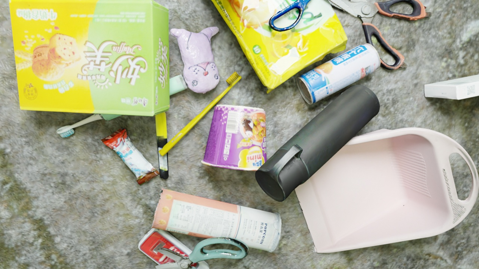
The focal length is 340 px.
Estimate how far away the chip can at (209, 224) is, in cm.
59.8
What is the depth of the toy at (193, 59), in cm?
56.2
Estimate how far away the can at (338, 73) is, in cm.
58.9
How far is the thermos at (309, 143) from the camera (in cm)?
54.0
